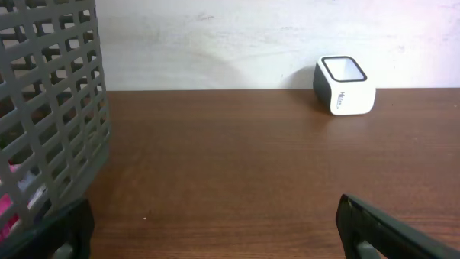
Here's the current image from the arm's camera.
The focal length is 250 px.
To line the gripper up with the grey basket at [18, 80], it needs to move 15.3 cm to the left.
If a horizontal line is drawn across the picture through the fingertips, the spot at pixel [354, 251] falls below it.
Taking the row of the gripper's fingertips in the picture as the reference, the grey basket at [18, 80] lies above it.
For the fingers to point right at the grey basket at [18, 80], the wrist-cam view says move up.
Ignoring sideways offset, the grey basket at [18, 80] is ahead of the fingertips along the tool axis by 11.4 cm.
